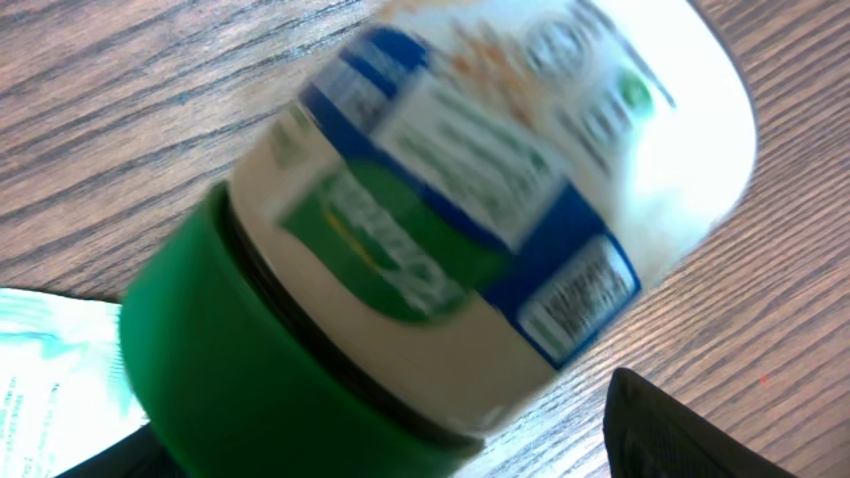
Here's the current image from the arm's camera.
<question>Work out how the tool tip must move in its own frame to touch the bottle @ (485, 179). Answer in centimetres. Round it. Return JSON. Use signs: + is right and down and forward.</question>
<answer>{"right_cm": 1, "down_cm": -6, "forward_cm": -2}</answer>
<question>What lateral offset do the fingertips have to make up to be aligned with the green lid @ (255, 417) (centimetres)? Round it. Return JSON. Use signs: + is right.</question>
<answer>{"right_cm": -2}</answer>
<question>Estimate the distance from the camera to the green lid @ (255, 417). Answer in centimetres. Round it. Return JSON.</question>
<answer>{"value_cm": 5}</answer>
